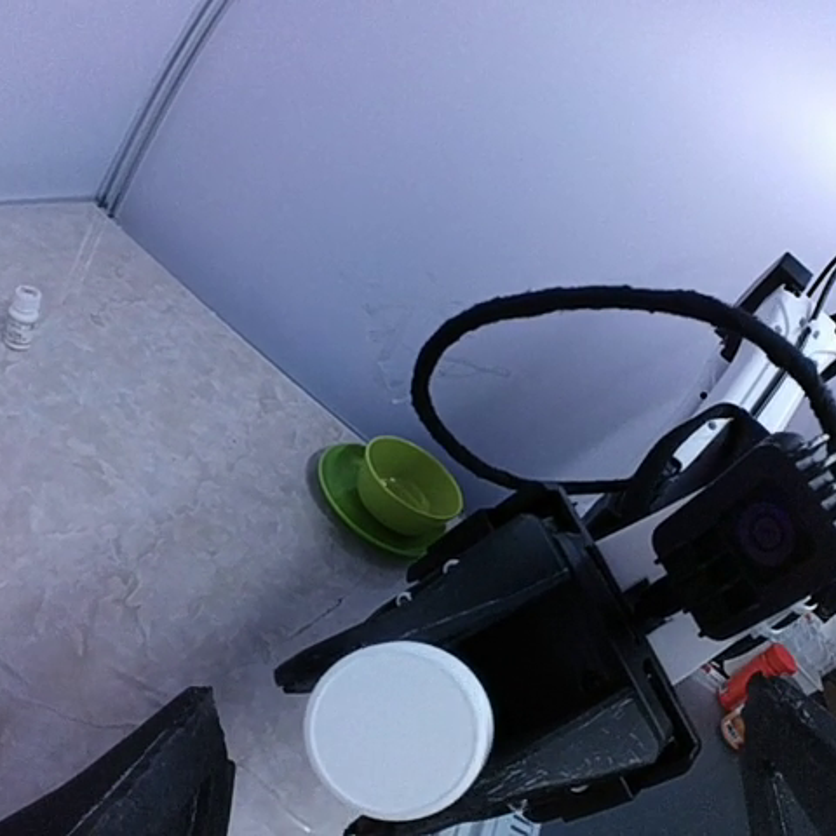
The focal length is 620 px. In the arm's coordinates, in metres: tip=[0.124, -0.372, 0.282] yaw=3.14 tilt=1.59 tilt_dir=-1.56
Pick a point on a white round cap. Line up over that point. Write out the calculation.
White round cap: at (397, 723)
Going straight down, the gripper lands at: (483, 722)
Gap right in the image: about -0.015 m
Gap up in the image: about -0.005 m
Image right, in the arm's axes = (cos(yaw), sin(yaw)) = (cos(3.14), sin(3.14)) = (-1.000, 0.002)
Image up, in the arm's axes = (-sin(yaw), cos(yaw)) = (-0.002, -1.000)
Move = gap right * image right + gap up * image up = -0.015 * (-1.000, 0.002) + (-0.005) * (-0.002, -1.000) = (0.015, 0.005) m
New position = tip + move = (0.124, -0.372) + (0.015, 0.005) = (0.139, -0.367) m
Length of the move = sqrt(0.015^2 + 0.005^2) = 0.016 m
Lined up before the move (within 0.02 m)? 0.016 < 0.02, so yes
